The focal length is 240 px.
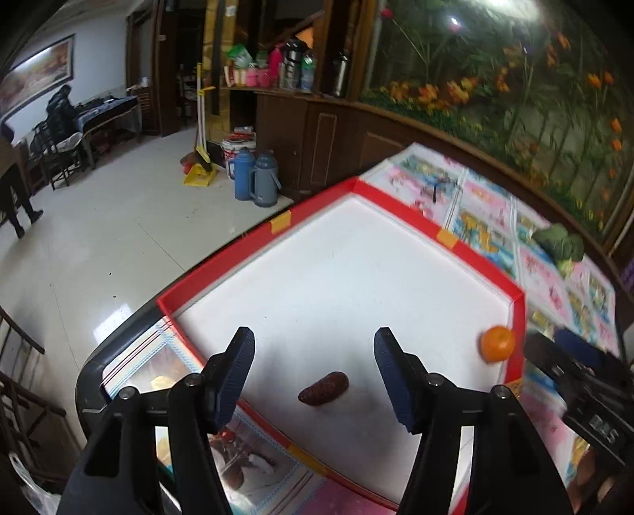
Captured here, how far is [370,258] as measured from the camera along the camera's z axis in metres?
0.234

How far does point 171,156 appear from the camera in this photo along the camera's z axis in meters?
2.099

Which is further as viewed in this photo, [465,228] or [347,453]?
[465,228]

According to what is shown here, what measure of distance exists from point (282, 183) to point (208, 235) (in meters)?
0.615

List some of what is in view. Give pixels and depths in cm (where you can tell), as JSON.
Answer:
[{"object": "dark red date", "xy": [324, 388], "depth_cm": 13.5}, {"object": "red-rimmed white tray", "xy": [444, 237], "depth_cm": 25.6}, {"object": "floor", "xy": [99, 254]}]

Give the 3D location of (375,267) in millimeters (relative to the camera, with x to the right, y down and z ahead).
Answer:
(58, 0, 228)

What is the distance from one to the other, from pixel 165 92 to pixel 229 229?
2702 mm

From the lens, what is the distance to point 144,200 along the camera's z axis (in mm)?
1541

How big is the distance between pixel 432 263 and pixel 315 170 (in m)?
1.377

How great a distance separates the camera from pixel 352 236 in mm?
253

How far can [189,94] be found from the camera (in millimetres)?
2614

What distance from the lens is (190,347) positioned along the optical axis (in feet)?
0.426

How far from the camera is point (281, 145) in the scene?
142.3 cm

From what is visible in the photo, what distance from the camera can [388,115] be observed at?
1.069 meters

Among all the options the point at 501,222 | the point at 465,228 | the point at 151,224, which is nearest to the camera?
the point at 465,228

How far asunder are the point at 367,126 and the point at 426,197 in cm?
106.0

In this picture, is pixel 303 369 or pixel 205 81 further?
pixel 205 81

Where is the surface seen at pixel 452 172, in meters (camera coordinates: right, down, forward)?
(0.321, -0.221, 0.472)
